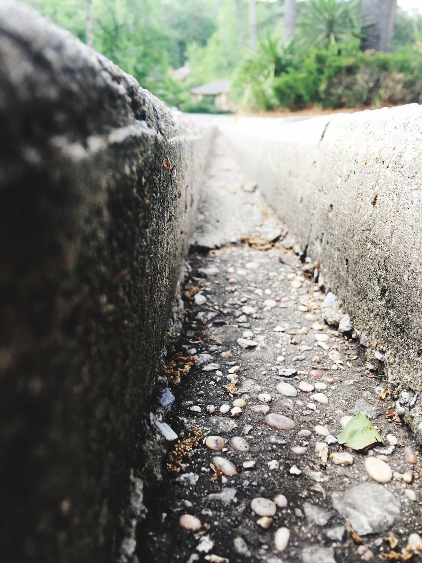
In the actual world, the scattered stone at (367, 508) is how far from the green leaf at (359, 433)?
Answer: approx. 0.060 m
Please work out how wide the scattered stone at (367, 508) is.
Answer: approx. 0.045 m
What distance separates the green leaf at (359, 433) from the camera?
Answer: approx. 0.351 m
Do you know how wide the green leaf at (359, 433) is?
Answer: approx. 0.029 m
